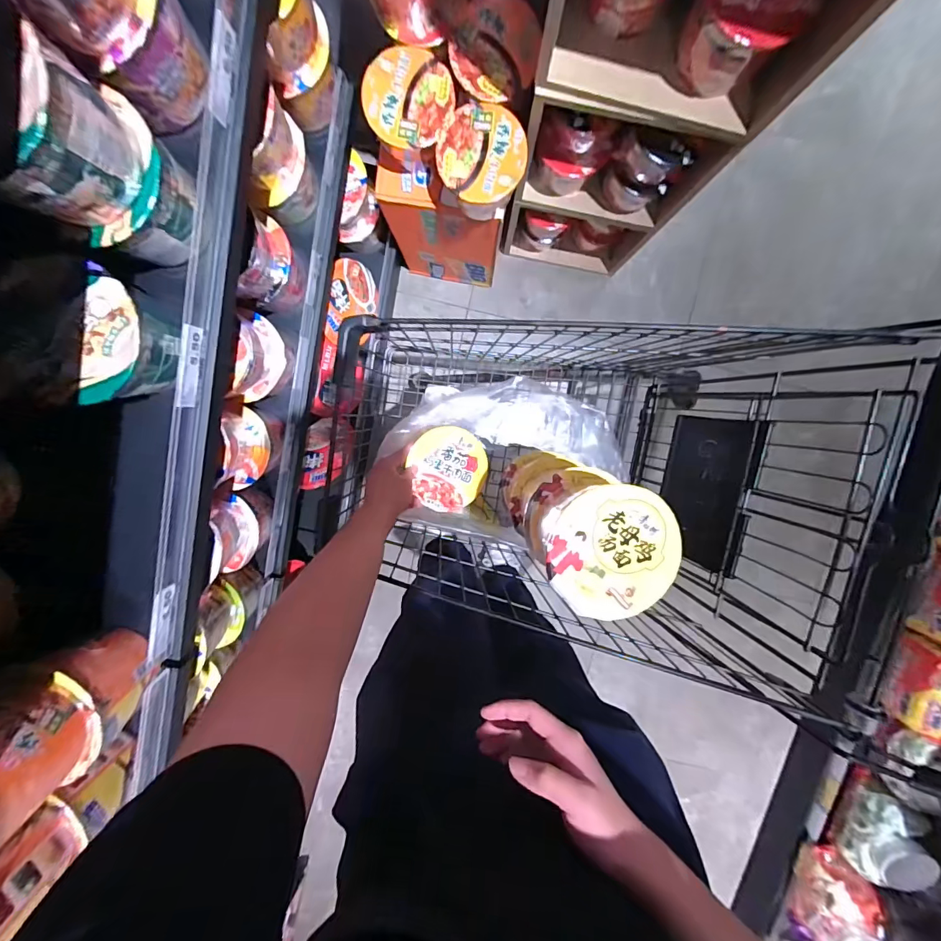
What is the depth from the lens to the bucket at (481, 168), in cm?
67.1
